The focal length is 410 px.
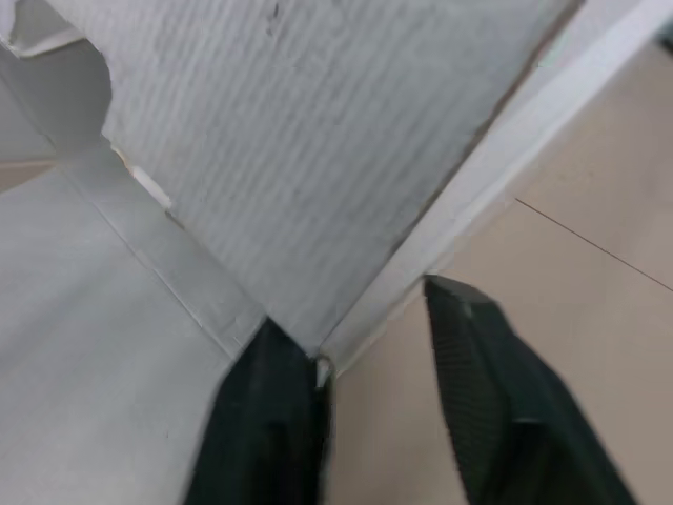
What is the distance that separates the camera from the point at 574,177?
0.662ft

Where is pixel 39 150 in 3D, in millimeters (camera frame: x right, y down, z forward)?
(-130, -44, 175)

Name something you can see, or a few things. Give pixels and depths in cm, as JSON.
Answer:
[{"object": "box wall", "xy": [347, 210], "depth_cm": 6.0}]

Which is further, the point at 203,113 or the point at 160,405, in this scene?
the point at 160,405

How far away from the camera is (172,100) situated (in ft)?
0.23

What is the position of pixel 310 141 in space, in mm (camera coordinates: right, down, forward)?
(-4, -17, 61)

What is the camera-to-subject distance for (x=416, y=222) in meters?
0.06

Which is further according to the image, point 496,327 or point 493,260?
point 493,260

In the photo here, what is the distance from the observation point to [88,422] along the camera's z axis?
12.7 centimetres

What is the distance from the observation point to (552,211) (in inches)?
7.48

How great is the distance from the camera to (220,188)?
0.07m

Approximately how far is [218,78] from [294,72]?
0.54 inches

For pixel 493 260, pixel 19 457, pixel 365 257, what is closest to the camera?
pixel 365 257

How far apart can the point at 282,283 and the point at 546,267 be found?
0.477ft

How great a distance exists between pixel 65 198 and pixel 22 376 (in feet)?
0.23

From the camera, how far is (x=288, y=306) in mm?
66

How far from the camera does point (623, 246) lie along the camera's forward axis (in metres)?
0.18
